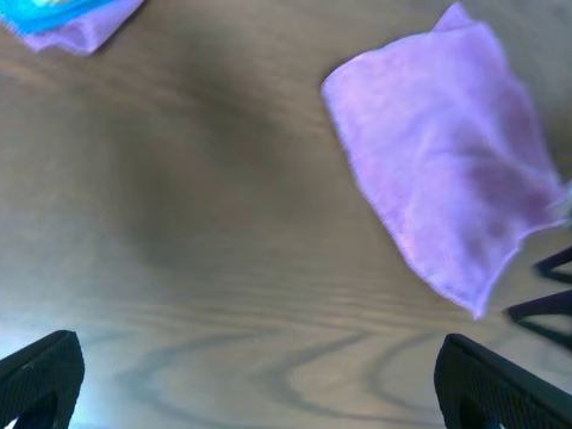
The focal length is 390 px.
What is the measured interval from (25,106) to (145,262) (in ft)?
0.484

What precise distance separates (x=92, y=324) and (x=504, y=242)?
17.32 inches

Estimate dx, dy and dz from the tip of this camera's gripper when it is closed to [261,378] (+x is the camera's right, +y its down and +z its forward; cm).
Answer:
(-1.2, 10.1, 22.1)

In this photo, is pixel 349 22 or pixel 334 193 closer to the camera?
pixel 334 193

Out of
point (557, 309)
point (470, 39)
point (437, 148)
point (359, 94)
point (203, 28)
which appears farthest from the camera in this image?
point (470, 39)

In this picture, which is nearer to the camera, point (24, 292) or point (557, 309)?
point (24, 292)

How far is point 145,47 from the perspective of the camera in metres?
0.320

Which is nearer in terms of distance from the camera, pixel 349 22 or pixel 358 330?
pixel 358 330

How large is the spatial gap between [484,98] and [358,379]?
0.369 m

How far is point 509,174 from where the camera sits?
0.488 m

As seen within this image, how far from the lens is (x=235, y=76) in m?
0.352

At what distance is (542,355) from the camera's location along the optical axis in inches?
18.09

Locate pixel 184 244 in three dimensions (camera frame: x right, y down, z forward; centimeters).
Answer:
(-8.3, 2.5, 30.7)

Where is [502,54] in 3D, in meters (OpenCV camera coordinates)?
(0.280, -0.208, 0.523)

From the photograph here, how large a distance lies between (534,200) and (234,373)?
0.422 metres

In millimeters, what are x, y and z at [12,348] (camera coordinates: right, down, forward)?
(-185, 91, 245)

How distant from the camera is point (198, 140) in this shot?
1.071 feet

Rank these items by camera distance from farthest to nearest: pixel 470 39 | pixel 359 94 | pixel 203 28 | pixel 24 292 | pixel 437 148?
pixel 470 39 → pixel 437 148 → pixel 359 94 → pixel 203 28 → pixel 24 292

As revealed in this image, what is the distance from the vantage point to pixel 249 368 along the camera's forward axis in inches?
12.32

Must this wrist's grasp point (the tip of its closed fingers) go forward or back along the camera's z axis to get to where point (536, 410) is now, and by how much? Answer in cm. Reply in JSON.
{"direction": "back", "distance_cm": 2.9}

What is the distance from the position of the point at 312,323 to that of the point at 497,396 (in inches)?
10.90

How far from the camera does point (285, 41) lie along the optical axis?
38.2 cm

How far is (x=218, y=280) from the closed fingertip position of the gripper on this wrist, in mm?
225

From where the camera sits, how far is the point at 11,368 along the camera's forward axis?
67 millimetres

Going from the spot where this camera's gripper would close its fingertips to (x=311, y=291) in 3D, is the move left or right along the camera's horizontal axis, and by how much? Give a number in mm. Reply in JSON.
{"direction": "right", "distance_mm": 31}

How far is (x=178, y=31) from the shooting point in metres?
0.335

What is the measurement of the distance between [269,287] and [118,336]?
4.97 inches
